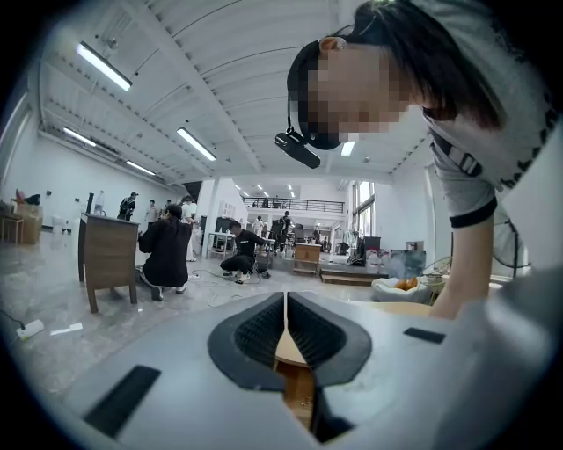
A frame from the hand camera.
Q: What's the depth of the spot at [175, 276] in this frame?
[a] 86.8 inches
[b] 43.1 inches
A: b
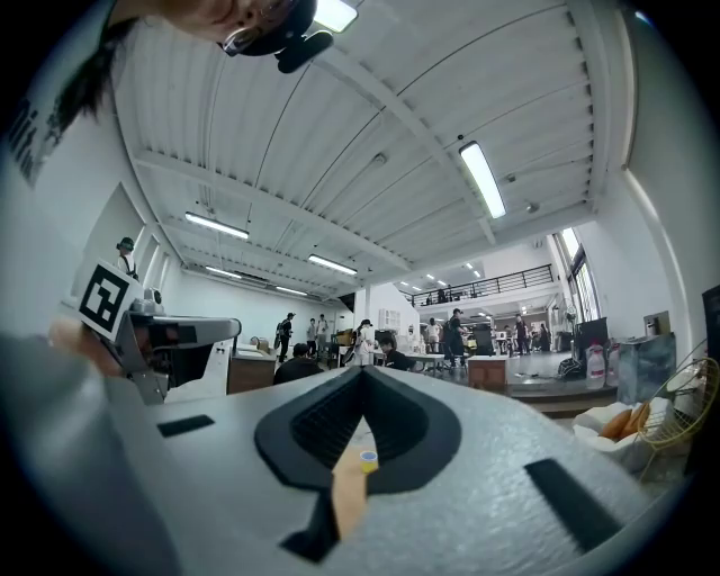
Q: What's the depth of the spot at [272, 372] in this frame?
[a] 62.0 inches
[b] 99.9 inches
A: a
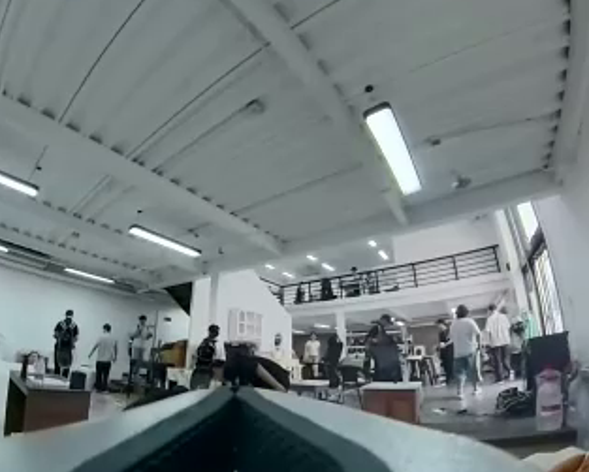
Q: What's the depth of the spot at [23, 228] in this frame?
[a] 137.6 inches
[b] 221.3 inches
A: a
